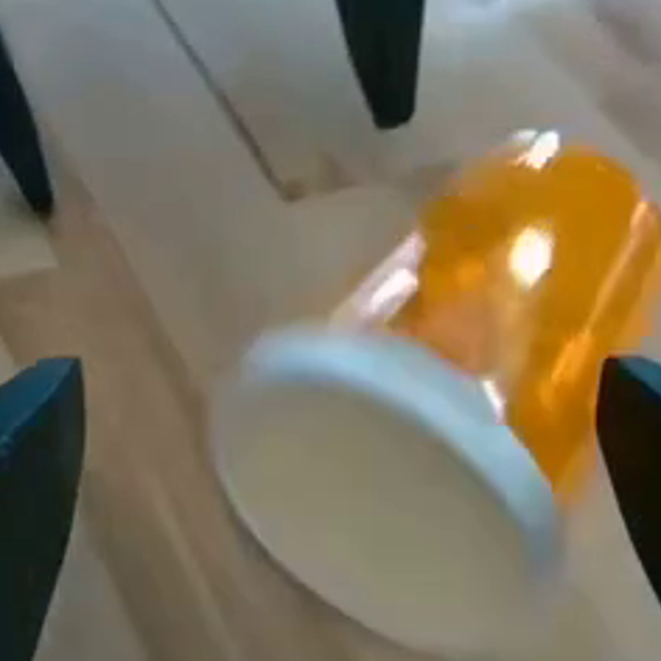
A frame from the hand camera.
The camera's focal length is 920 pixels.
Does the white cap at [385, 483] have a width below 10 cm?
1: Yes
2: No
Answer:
1: Yes
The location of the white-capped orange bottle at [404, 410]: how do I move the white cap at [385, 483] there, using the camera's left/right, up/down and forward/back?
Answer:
right 0.1 cm, then up 1.0 cm, then back 0.9 cm
